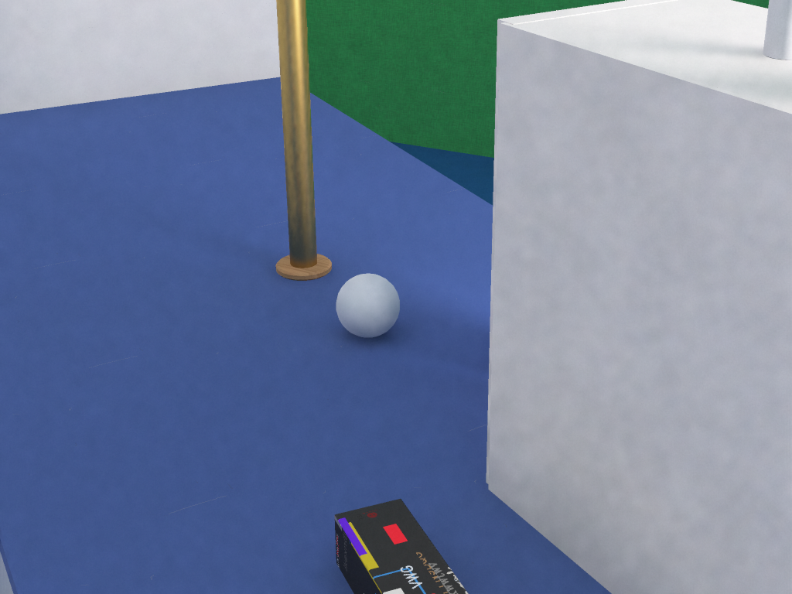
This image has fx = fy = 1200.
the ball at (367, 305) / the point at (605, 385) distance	36 cm
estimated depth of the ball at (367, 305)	103 cm
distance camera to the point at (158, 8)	176 cm
